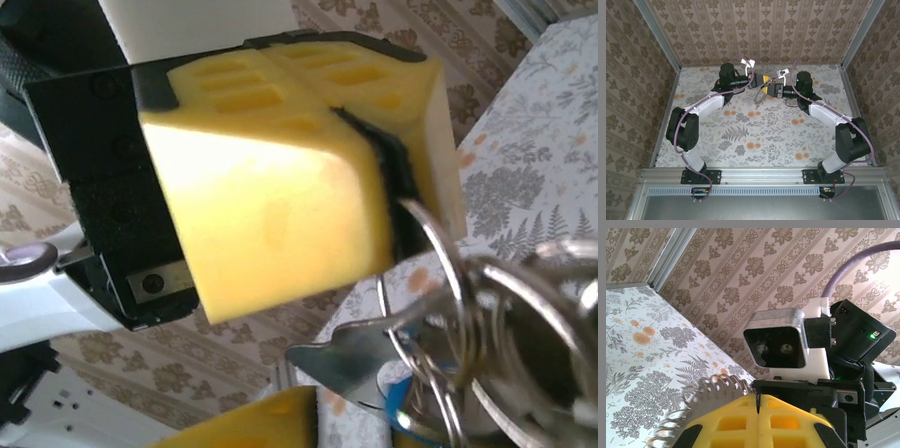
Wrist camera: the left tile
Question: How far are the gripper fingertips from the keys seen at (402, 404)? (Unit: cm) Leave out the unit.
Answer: 1.4

